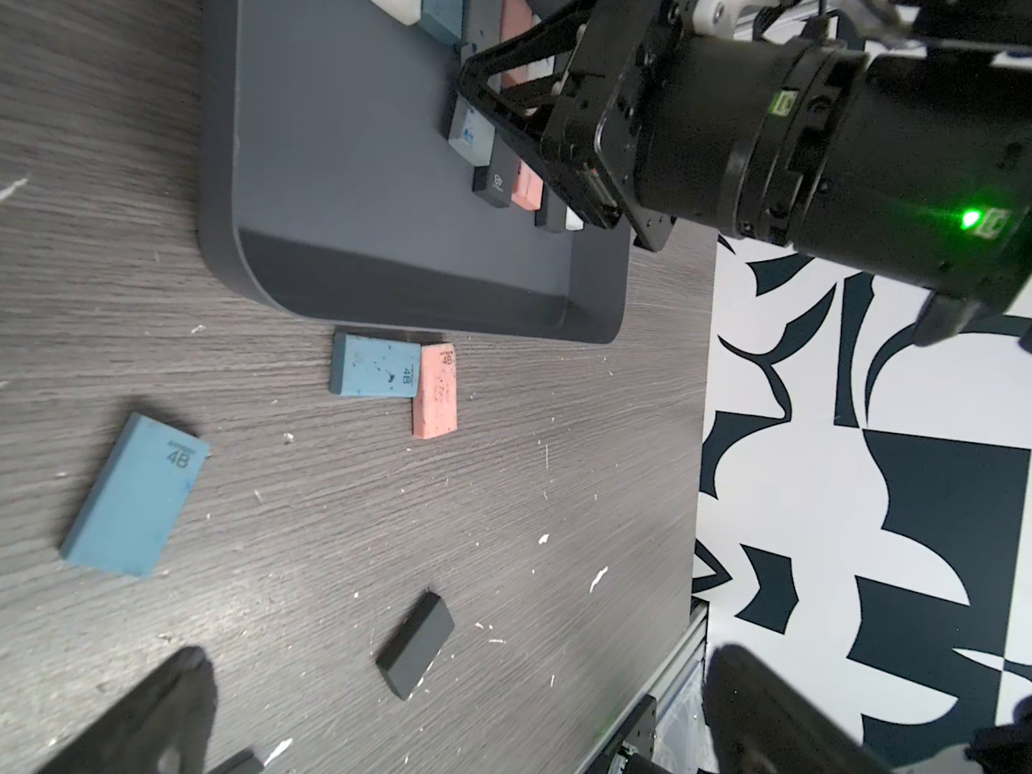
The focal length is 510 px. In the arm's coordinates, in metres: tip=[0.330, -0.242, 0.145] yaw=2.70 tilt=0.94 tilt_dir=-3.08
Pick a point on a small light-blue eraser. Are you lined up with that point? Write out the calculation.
Small light-blue eraser: at (147, 476)
Going straight down, the gripper lands at: (177, 531)
Offset right in the picture ≈ -0.009 m
Offset up in the picture ≈ 0.019 m
Picture right, in the arm's axes = (cos(yaw), sin(yaw)) = (cos(2.70), sin(2.70)) = (-0.904, 0.427)
Picture up, in the arm's axes = (-sin(yaw), cos(yaw)) = (-0.427, -0.904)
Move = offset right · picture right + offset up · picture up = -0.009 · (-0.904, 0.427) + 0.019 · (-0.427, -0.904) = (0.000, -0.021) m
Target = tip + move = (0.330, -0.242) + (0.000, -0.021) = (0.330, -0.263) m
Length of the move = √(0.000² + (-0.021)²) = 0.021 m
Lined up (within 0.02 m)? 0.021 ≥ 0.02, so no
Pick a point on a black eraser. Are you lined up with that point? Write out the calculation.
Black eraser: at (403, 662)
Going straight down, the gripper lands at: (177, 531)
Offset right in the picture ≈ 0.106 m
Offset up in the picture ≈ -0.091 m
Picture right, in the arm's axes = (cos(yaw), sin(yaw)) = (cos(2.70), sin(2.70)) = (-0.904, 0.427)
Picture up, in the arm's axes = (-sin(yaw), cos(yaw)) = (-0.427, -0.904)
Move = offset right · picture right + offset up · picture up = 0.106 · (-0.904, 0.427) + (-0.091) · (-0.427, -0.904) = (-0.057, 0.128) m
Target = tip + move = (0.330, -0.242) + (-0.057, 0.128) = (0.273, -0.114) m
Length of the move = √((-0.057)² + 0.128²) = 0.140 m
Lined up (within 0.02 m)? 0.140 ≥ 0.02, so no
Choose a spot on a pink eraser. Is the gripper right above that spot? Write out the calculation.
Pink eraser: at (434, 409)
Going straight down, the gripper lands at: (177, 531)
Offset right in the picture ≈ 0.125 m
Offset up in the picture ≈ 0.028 m
Picture right, in the arm's axes = (cos(yaw), sin(yaw)) = (cos(2.70), sin(2.70)) = (-0.904, 0.427)
Picture up, in the arm's axes = (-sin(yaw), cos(yaw)) = (-0.427, -0.904)
Move = offset right · picture right + offset up · picture up = 0.125 · (-0.904, 0.427) + 0.028 · (-0.427, -0.904) = (-0.125, 0.028) m
Target = tip + move = (0.330, -0.242) + (-0.125, 0.028) = (0.205, -0.214) m
Length of the move = √((-0.125)² + 0.028²) = 0.128 m
Lined up (within 0.02 m)? 0.128 ≥ 0.02, so no
